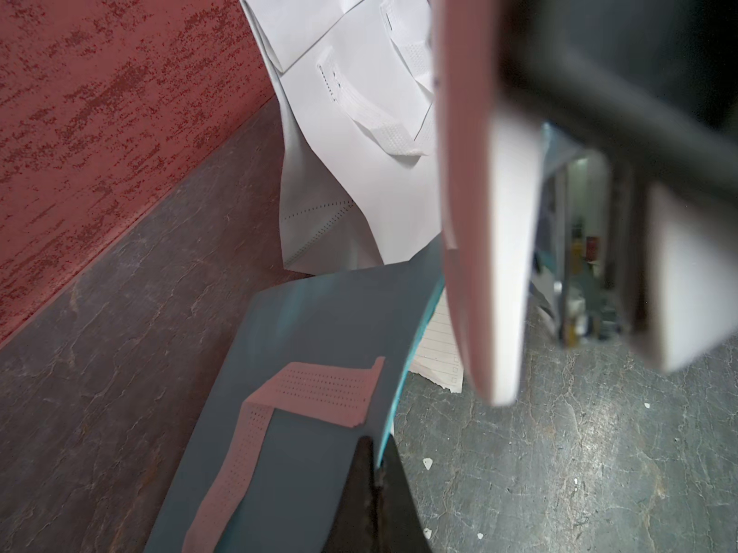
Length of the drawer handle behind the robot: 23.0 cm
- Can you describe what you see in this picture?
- A dark gripper tip is at the edge of a flat teal item with a pink strip on it, with crumpled white paper-like material behind it, a red surface to the left and a blurry pink and white object close to the camera.
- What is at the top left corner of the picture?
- A mottled red surface, like a wall
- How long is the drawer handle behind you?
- The drawer handle behind me is 23.0 cm long.
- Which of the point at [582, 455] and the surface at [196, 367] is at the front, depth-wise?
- The point at [582, 455] is nearer.
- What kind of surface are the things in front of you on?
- They are on a dark grey, worn-looking surface with fine cracks and small pale specks.
